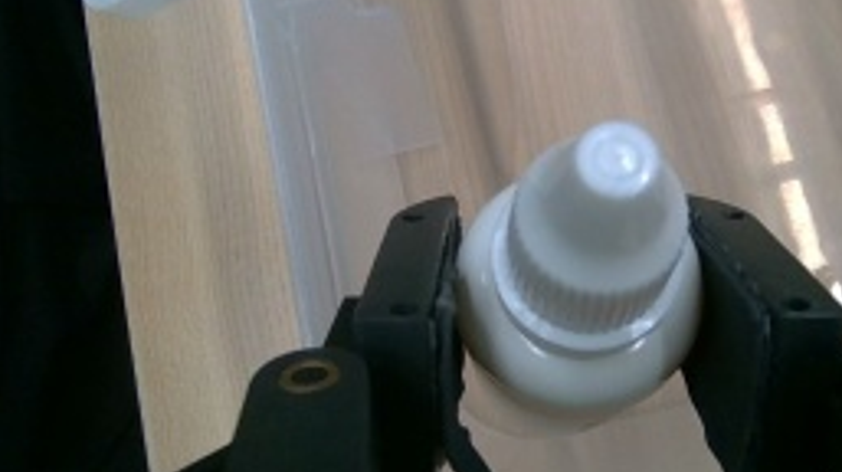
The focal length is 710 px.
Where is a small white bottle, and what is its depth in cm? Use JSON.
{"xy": [584, 286], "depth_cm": 7.6}
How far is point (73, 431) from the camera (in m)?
0.25
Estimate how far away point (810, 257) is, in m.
0.21
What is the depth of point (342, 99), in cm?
22.1
